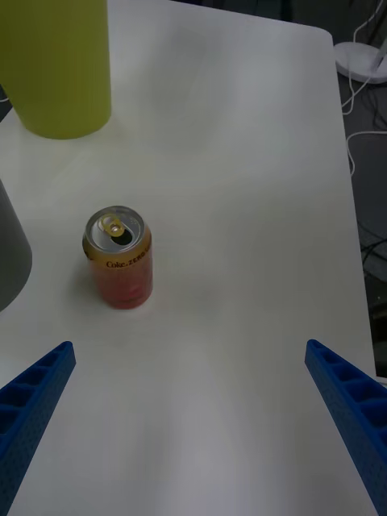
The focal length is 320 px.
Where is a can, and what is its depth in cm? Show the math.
Position in the image: (118, 258)
Opposite edges: (91, 268), (151, 246)
Size in the image = √((151 − 91)² + (268 − 246)²) = 64 px
Actual size ≈ 6.2 cm
Depth = focal length × actual size ÷ size in the image = 320 × 6.2 ÷ 64 = 31.0 cm
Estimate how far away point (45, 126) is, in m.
0.508
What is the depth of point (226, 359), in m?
0.370
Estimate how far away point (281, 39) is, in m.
0.788
